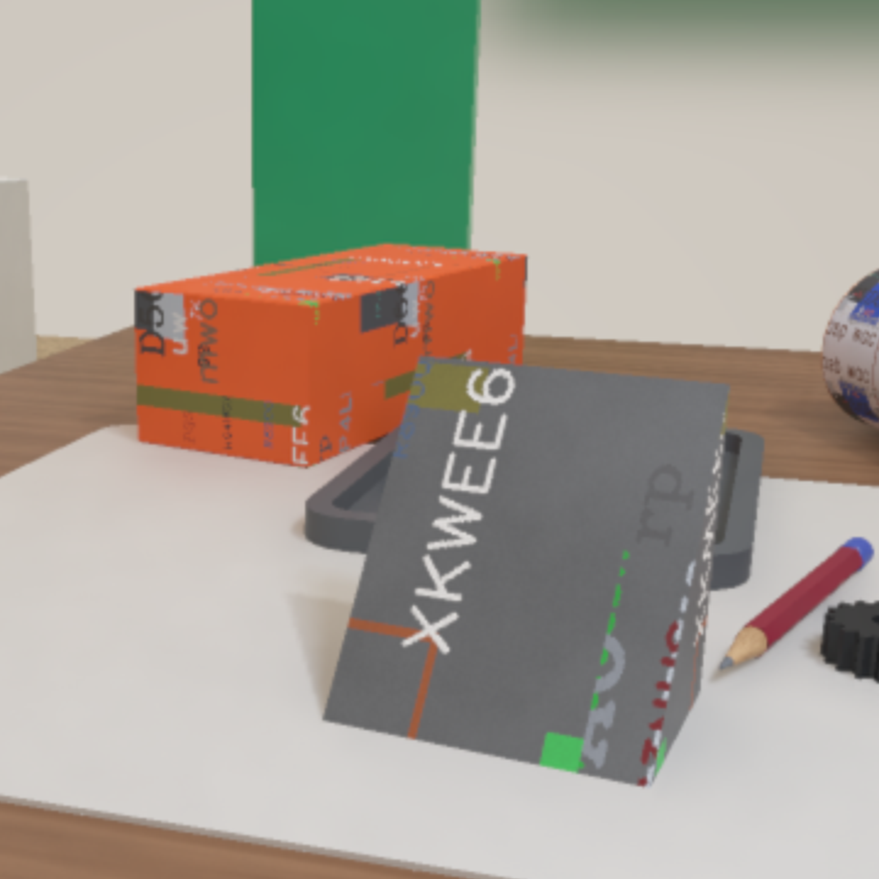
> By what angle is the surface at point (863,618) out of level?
about 1°
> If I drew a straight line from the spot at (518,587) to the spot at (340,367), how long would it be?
about 23 cm
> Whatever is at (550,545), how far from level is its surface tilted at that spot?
about 54°
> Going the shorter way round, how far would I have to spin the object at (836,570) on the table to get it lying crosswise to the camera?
about 59°
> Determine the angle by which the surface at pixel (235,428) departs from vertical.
about 0°
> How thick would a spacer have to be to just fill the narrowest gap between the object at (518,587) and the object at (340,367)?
about 16 cm
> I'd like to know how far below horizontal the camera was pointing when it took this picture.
about 13°
